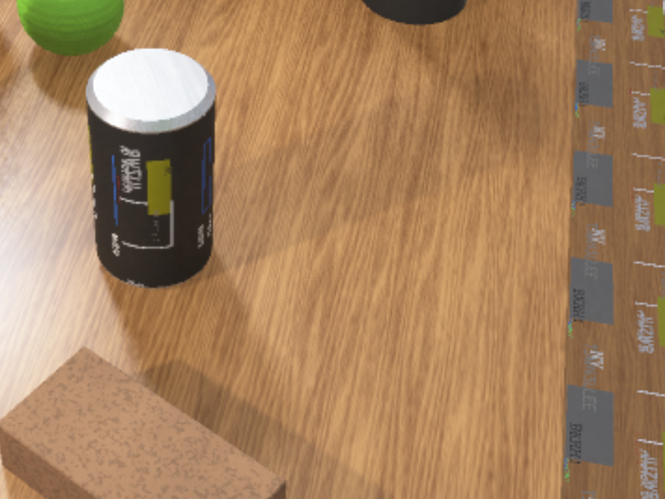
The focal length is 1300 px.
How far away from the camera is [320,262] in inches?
29.20

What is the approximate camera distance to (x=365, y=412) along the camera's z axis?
0.67m

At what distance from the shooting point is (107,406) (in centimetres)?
61.5

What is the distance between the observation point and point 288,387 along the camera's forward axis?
2.224 feet
